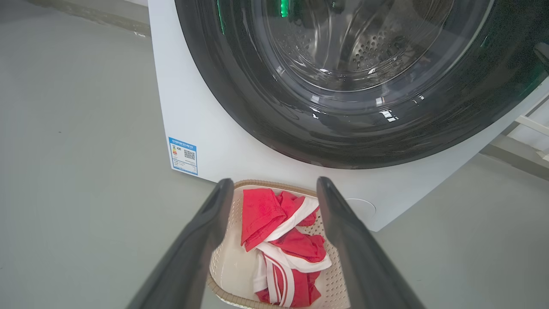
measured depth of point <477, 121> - 28.3 centimetres
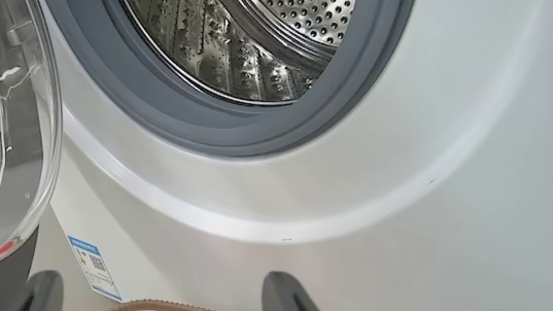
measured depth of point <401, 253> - 40.0 centimetres
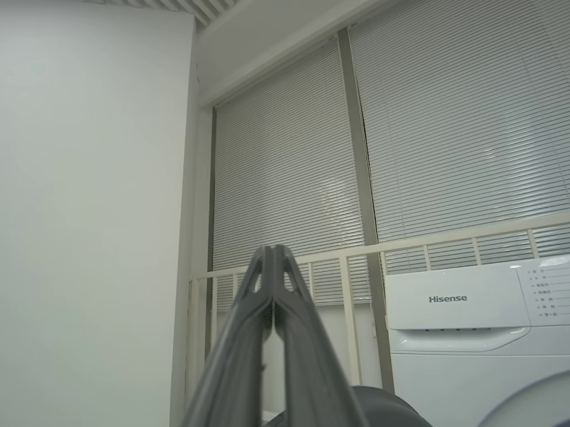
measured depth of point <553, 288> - 40.7 centimetres
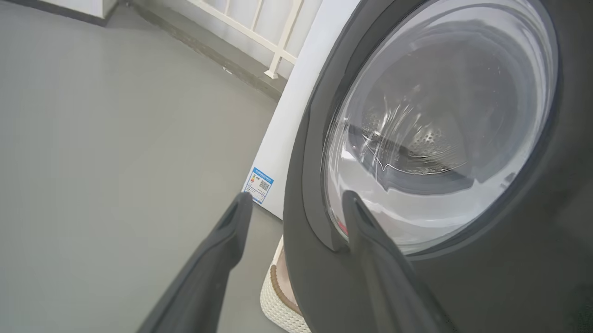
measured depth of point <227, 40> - 124.1 centimetres
